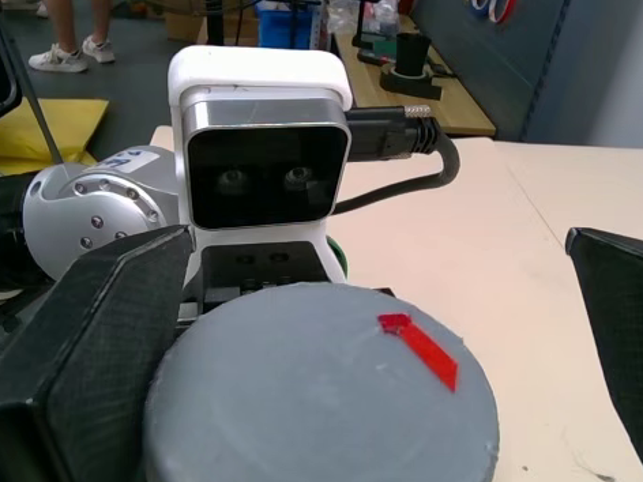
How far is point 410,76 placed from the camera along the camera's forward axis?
1113mm

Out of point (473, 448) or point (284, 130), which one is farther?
point (284, 130)

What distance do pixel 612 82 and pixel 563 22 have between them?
23.2 cm

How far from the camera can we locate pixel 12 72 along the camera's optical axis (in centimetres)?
123.9

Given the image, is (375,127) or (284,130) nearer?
(284,130)

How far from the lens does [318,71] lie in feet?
0.472

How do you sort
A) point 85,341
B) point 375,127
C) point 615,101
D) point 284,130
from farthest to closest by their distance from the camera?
point 615,101
point 375,127
point 284,130
point 85,341

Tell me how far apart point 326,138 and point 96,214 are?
13.6 centimetres

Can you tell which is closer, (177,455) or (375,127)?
(177,455)

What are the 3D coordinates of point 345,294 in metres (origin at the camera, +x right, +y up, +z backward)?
(0.004, -0.008, -0.088)

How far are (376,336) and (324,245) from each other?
10.0cm

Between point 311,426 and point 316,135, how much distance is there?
83 millimetres

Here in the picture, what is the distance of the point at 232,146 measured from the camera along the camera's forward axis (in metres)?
0.132

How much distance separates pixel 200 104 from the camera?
0.427ft

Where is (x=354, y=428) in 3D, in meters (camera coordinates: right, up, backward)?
(0.004, -0.024, -0.069)

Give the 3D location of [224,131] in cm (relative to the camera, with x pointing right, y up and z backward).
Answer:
(-2.3, 2.7, -12.8)

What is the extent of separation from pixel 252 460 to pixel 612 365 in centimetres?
5.8

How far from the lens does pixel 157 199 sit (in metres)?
0.234

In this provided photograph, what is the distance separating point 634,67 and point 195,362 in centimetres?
114.2

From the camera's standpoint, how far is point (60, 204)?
9.19 inches

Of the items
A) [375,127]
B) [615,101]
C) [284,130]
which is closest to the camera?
[284,130]

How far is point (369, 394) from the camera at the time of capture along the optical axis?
0.239 ft

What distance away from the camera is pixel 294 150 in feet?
0.452
